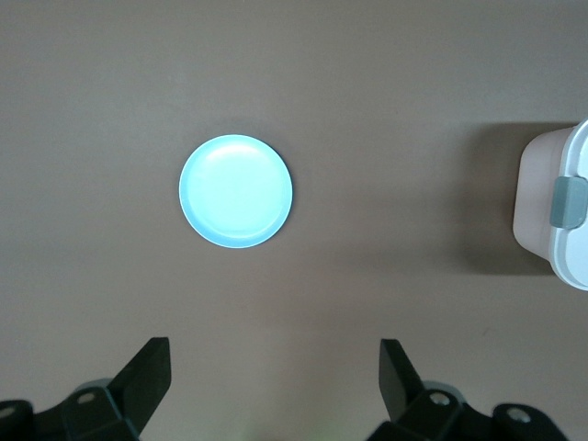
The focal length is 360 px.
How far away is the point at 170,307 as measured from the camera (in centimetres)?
64.1

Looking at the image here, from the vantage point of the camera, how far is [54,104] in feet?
1.898

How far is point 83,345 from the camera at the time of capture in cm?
65.9

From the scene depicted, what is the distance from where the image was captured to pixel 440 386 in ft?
2.175

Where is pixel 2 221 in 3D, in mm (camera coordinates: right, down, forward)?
(-515, -4, 617)

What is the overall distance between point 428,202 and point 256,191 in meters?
0.290

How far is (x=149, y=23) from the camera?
0.554 metres

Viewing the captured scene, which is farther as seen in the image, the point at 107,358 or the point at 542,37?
the point at 107,358

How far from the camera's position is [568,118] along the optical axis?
570mm

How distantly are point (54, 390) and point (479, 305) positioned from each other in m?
0.811

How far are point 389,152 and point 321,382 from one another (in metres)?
0.436

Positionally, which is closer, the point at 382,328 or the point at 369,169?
the point at 369,169

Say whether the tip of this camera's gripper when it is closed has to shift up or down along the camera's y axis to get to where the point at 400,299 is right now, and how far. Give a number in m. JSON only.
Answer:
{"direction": "down", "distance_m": 0.070}

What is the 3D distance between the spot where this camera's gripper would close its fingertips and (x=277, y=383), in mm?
556

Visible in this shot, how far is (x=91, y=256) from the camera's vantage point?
0.626 m

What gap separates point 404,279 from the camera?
2.050 feet

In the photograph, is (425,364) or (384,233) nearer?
(384,233)

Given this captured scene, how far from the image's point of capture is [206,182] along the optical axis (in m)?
0.592

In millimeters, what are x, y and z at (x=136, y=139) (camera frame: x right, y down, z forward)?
(-266, -141, 587)

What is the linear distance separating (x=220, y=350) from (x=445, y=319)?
0.412 metres

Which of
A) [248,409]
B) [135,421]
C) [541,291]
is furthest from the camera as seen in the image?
[248,409]

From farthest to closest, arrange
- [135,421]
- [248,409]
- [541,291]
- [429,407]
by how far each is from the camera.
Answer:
[248,409] → [541,291] → [135,421] → [429,407]

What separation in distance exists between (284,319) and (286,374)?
11.1 cm

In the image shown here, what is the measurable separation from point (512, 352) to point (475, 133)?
403 millimetres

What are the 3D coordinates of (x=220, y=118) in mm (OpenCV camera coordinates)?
(-124, -172, 579)

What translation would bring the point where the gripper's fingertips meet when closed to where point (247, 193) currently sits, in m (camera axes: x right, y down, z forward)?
(-0.072, -0.114, 0.432)

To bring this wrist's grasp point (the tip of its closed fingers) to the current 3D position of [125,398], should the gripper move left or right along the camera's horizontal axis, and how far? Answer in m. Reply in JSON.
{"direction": "left", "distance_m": 0.045}
